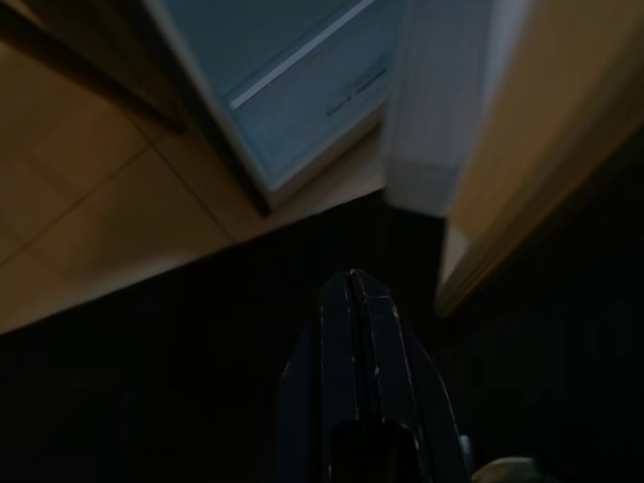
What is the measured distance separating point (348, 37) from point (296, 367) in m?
0.537

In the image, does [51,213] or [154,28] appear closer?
[154,28]

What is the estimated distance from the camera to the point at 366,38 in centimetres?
54.9

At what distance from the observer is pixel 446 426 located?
0.066 m

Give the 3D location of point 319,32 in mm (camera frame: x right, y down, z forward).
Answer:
(-3, -253, 508)

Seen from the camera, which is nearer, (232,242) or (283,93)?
(283,93)

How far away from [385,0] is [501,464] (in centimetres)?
63.2

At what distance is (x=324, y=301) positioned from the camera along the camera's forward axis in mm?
90

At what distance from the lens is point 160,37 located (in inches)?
14.45

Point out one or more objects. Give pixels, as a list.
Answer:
- black mat (137,405)

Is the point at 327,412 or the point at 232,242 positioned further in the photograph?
the point at 232,242

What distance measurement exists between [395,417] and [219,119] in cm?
48.1

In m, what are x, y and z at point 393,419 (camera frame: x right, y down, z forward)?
(0.011, 0.028, 0.066)

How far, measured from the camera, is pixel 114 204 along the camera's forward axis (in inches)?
33.04

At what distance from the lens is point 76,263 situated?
824 millimetres

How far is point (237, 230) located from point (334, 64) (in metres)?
0.347

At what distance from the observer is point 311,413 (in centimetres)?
6.8

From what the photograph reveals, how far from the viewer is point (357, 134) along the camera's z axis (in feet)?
2.372
